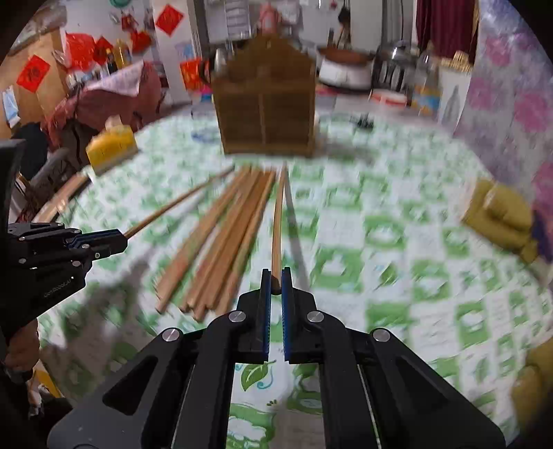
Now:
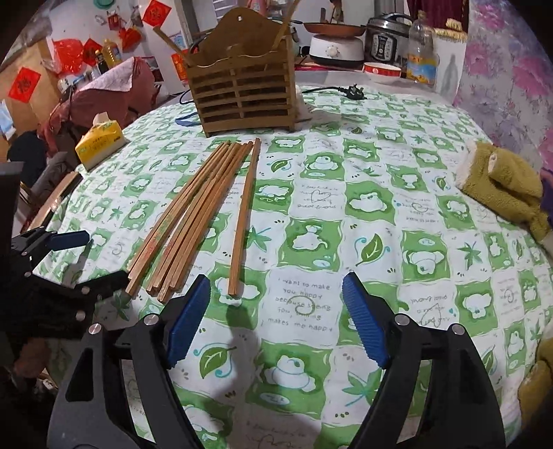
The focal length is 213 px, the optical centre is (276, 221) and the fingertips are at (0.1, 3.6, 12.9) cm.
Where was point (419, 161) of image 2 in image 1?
[425, 195]
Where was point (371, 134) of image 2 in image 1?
[383, 166]
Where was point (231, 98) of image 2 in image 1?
[255, 122]
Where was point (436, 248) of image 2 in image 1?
[439, 274]
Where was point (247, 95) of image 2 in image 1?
[271, 121]
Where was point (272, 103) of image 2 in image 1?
[294, 131]
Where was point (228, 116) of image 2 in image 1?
[250, 139]
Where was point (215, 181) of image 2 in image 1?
[242, 204]
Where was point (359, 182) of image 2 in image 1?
[375, 214]
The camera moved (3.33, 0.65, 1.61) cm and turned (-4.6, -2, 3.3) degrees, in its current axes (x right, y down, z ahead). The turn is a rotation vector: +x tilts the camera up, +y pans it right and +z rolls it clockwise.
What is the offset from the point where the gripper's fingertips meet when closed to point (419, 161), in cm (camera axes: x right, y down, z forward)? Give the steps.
In image 1: (425, 195)
Lens distortion: too large to triangulate
Depth ≈ 20.5 cm
Right of the camera ≈ 17.0 cm
Down from the camera ≈ -7.1 cm
From the fingertips = (right, down, depth) − fingertips = (17.0, -7.1, 20.5) − (0.1, 3.6, 12.9) = (16.9, -10.7, 7.6) cm
Between the fingers? no
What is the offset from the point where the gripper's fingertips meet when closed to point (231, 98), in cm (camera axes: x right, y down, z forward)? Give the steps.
In image 1: (255, 122)
Lens distortion: too large to triangulate
Depth ≈ 25.5 cm
Right of the camera ≈ -6.3 cm
Down from the camera ≈ -17.1 cm
From the fingertips = (right, down, depth) − fingertips = (-6.3, -17.1, 25.5) − (0.1, 3.6, 12.9) = (-6.4, -20.7, 12.6) cm
Between the fingers? no
